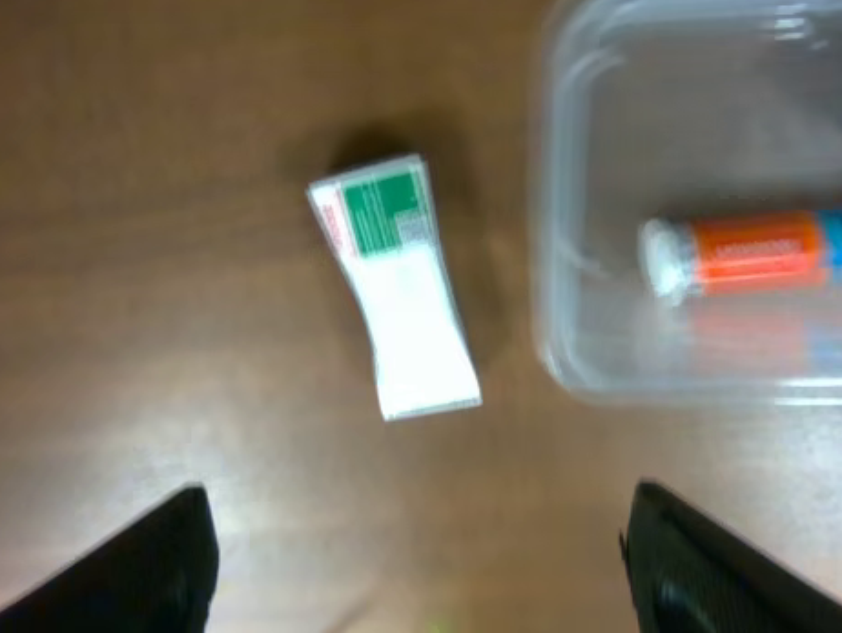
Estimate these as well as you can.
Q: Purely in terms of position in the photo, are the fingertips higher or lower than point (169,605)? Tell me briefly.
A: The fingertips are higher in the photo.
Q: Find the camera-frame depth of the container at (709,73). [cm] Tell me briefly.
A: 25.8 cm or so.
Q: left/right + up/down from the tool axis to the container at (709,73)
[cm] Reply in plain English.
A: 12.5 cm right and 5.0 cm up to line up with the container at (709,73).
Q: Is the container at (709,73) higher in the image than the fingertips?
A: Yes.
